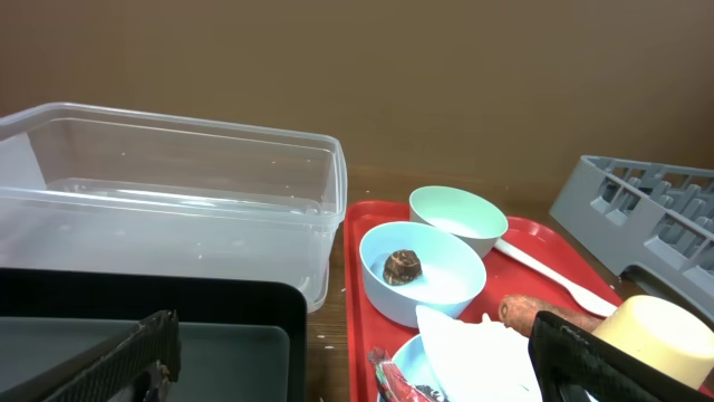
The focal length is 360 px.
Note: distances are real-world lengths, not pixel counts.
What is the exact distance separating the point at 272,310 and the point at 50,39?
20.08 inches

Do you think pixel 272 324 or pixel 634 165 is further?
pixel 634 165

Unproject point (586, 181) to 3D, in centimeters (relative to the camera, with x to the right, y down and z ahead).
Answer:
(33.0, -3.0, 52.0)

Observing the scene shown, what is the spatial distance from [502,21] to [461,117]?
0.154 m

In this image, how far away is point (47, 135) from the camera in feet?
1.204

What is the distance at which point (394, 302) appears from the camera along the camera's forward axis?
0.309 meters

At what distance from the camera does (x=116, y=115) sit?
1.270 ft

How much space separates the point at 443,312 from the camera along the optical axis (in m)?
0.301

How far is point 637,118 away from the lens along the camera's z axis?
25.60 inches

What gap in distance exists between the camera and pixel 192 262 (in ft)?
0.967

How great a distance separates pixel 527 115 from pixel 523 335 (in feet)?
1.411

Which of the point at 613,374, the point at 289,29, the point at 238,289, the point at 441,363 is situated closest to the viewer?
the point at 613,374

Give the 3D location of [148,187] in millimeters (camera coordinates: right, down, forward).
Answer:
(-252, -18, 434)

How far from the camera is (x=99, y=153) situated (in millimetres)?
405

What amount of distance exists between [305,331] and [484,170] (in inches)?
20.08

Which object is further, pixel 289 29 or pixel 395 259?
pixel 289 29

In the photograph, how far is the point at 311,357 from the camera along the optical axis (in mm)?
282
